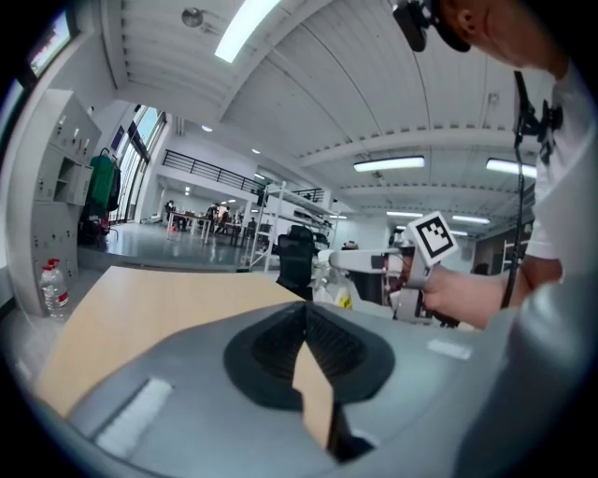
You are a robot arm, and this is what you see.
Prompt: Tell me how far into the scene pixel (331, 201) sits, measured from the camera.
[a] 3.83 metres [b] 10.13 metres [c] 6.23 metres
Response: a

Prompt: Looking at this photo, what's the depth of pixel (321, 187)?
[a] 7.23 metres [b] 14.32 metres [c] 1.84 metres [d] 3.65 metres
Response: d

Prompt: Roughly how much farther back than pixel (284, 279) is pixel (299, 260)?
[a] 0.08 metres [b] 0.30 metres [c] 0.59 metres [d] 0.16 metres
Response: b

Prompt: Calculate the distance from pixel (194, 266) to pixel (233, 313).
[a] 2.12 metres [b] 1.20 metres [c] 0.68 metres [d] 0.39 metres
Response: a

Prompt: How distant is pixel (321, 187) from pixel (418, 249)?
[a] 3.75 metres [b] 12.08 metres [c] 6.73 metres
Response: a

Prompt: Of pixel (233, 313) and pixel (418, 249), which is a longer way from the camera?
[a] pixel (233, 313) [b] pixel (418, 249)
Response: a

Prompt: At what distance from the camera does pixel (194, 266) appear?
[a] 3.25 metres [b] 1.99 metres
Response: b

